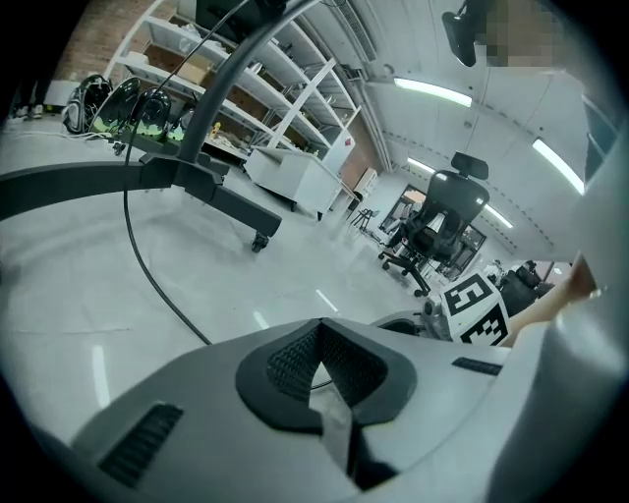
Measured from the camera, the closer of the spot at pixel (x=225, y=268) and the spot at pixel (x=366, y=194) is the spot at pixel (x=225, y=268).
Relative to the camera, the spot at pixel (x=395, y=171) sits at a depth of 5.1m.
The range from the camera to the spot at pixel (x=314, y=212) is 1.6m.
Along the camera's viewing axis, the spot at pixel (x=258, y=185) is 1.2m out.
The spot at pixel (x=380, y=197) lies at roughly 5.4m from the camera.
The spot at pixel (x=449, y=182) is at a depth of 0.9m.
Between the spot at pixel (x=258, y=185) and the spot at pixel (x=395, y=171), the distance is 5.9m.
